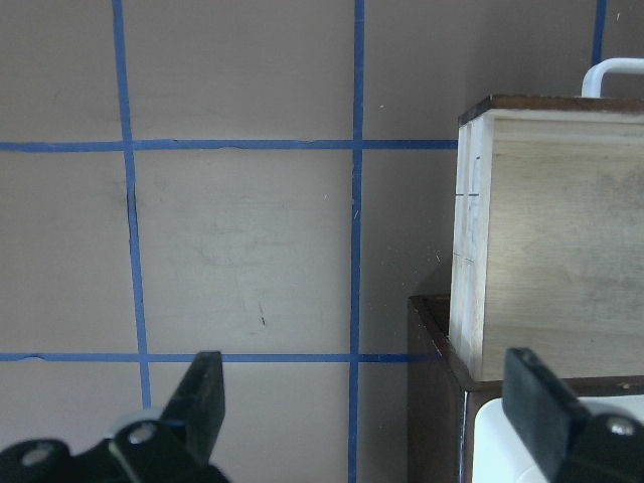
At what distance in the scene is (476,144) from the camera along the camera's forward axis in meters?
0.34

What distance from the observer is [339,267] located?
1.674ft

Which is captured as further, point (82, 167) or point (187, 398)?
point (82, 167)

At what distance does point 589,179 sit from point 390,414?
0.33m

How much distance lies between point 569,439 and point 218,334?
0.46 m

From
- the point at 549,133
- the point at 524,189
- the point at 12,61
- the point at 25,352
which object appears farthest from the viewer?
the point at 25,352

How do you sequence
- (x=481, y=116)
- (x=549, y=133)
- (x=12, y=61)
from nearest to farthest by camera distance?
(x=481, y=116), (x=549, y=133), (x=12, y=61)

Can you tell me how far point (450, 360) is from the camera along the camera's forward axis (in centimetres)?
35.8

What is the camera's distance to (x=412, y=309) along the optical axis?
491mm

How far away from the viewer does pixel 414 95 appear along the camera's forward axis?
18.83 inches

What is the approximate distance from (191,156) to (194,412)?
1.347 ft

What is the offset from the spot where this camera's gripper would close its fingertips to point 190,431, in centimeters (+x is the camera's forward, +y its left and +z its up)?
(-4.7, 4.5, -0.7)

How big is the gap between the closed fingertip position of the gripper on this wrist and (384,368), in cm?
39.0

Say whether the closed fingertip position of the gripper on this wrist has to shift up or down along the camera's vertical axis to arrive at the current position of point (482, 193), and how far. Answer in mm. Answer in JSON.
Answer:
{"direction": "up", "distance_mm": 72}

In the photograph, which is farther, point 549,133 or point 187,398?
point 549,133

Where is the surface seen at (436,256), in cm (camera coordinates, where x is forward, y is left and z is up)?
(50.8, -11.5, -1.7)

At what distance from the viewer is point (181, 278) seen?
512 millimetres

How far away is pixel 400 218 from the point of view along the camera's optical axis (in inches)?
19.72

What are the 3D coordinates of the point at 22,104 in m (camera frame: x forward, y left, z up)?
(0.480, 0.315, 0.140)

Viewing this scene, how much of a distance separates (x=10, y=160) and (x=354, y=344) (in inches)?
16.34

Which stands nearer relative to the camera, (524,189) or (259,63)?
(524,189)

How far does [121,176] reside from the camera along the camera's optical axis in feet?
1.62

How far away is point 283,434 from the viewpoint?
54.6 cm

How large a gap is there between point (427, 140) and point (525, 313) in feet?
0.66

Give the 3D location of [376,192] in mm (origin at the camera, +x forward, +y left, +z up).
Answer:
(496, -49, 50)

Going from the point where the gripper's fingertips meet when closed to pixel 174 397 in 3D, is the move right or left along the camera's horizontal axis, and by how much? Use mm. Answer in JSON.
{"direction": "left", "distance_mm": 50}

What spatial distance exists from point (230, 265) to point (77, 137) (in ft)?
0.67
